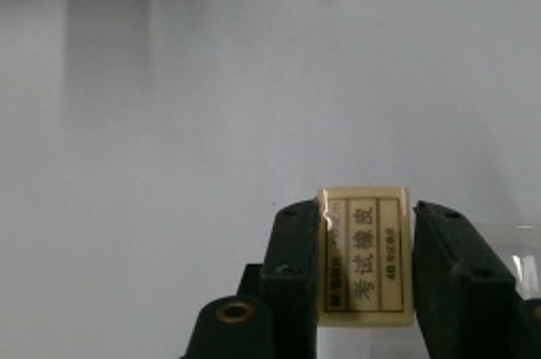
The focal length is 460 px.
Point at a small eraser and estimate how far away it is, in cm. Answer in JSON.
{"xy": [366, 231], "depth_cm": 9.0}
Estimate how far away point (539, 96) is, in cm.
21.0
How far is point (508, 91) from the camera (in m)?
0.211
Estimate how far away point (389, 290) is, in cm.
8.6
